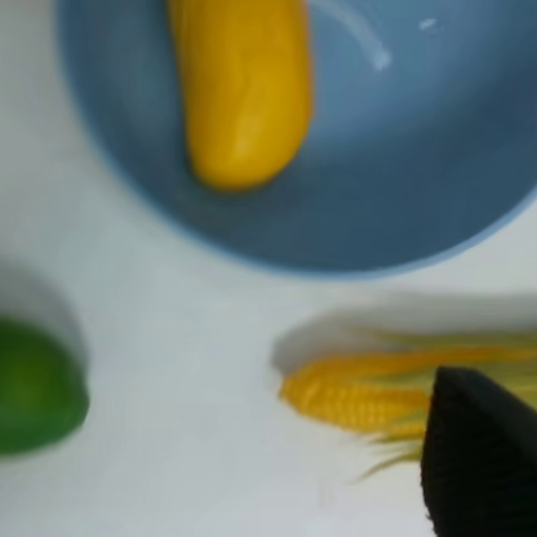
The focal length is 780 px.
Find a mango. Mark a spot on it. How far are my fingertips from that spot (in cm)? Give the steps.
Where the fingertips would meet: at (202, 431), depth ~ 12.0 cm
Mango: at (239, 47), depth ~ 28.3 cm
Forward = object depth - fingertip depth = 28.3 - 12.0 = 16.3 cm
Right of the fingertips ~ 2.0 cm
Down from the fingertips ~ -9.8 cm
Total distance = sqrt(forward**2 + right**2 + down**2) = sqrt(16.3**2 + 2.0**2 + (-9.8)**2) = 19.1 cm
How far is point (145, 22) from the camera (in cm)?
31.9
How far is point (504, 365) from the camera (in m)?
0.314
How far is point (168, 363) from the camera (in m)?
0.347
